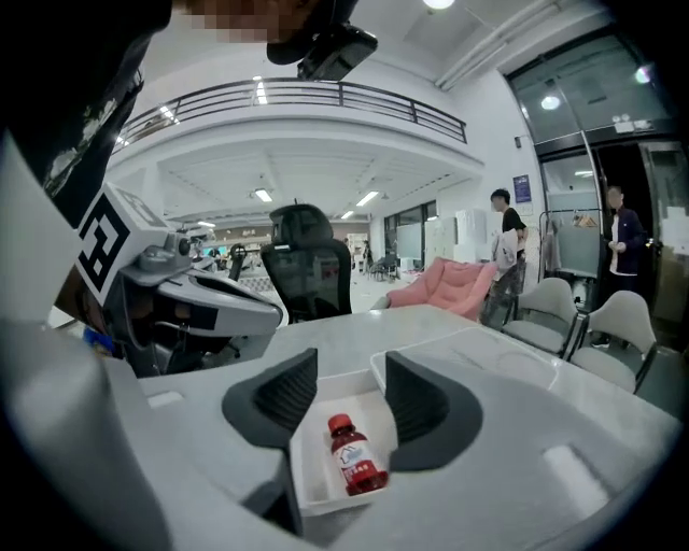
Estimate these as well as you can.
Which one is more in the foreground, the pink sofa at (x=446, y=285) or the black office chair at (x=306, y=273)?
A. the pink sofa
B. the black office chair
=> B. the black office chair
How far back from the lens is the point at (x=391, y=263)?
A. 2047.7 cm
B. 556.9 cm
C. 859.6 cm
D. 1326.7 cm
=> B. 556.9 cm
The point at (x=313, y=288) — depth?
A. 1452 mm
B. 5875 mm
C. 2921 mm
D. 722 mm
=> D. 722 mm
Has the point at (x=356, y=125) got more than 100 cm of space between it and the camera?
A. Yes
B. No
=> A. Yes
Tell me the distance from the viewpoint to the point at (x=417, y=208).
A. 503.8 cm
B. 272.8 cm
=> A. 503.8 cm
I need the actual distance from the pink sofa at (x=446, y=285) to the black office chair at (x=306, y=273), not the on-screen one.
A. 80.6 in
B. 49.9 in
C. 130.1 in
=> B. 49.9 in
